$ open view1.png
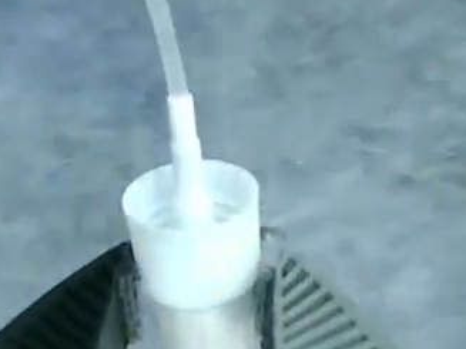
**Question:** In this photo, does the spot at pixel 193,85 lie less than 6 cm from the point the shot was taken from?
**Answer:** no

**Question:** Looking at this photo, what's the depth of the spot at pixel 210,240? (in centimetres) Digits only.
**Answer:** 11.0

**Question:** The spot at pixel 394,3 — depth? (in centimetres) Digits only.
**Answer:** 14.1

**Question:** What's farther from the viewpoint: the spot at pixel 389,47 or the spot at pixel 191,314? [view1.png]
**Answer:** spot at pixel 389,47

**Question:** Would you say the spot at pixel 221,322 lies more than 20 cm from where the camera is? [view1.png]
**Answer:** no

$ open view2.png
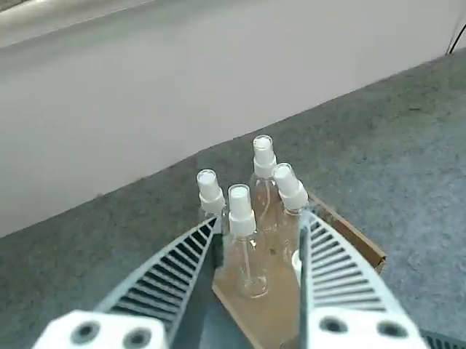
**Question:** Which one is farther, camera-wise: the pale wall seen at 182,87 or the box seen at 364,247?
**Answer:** pale wall

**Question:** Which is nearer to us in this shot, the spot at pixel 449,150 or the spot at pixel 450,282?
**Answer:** spot at pixel 450,282

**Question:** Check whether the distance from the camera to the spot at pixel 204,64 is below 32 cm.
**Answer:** no

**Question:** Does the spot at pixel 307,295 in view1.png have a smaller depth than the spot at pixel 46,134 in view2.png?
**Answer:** yes

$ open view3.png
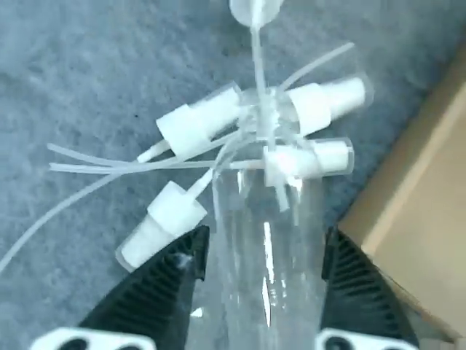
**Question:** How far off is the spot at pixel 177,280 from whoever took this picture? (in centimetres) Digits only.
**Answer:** 9.8

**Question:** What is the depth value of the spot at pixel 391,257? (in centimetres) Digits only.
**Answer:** 16.2

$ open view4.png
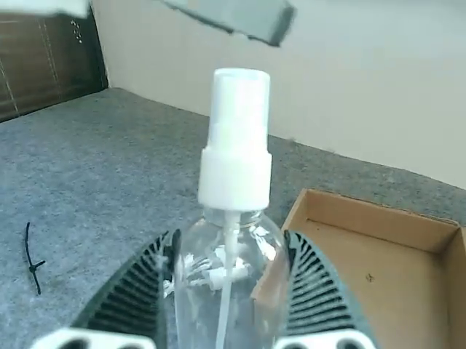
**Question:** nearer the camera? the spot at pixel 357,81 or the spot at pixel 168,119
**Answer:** spot at pixel 357,81

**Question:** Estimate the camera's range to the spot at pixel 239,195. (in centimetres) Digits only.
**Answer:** 9.5

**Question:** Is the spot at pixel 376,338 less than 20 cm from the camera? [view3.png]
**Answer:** yes

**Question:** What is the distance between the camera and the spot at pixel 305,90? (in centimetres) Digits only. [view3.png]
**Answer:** 15.4

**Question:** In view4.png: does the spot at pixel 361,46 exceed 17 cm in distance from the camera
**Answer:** yes

